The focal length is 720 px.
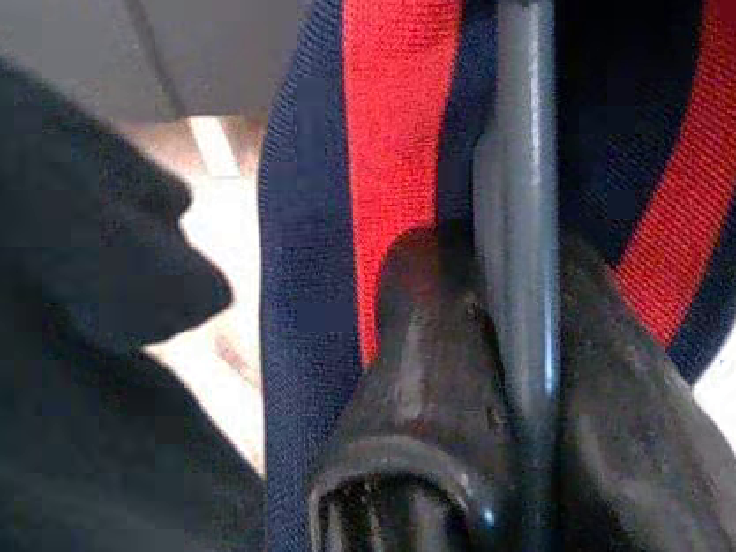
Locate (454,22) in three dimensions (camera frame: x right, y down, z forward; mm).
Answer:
(10, -28, 77)

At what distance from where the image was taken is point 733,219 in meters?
0.089

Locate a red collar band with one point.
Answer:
(399, 60)

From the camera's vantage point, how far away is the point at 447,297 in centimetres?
7.1

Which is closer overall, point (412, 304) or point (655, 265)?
point (412, 304)

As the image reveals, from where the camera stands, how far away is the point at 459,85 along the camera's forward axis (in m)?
0.083

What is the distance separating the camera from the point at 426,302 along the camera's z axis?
0.229 feet

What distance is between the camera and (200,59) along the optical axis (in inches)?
31.50

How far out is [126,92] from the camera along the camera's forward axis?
84.3 cm

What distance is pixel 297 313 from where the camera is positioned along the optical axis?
10.8 centimetres

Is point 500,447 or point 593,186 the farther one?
point 593,186

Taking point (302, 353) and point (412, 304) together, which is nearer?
point (412, 304)

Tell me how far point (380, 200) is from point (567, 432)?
0.045m

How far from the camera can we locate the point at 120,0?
28.94 inches

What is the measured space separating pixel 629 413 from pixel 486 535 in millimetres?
15

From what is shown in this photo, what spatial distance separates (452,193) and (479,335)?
32 mm

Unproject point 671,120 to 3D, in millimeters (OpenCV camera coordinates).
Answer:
(39, -20, 89)

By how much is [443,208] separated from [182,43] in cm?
76.4

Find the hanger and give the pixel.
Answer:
[521,113]
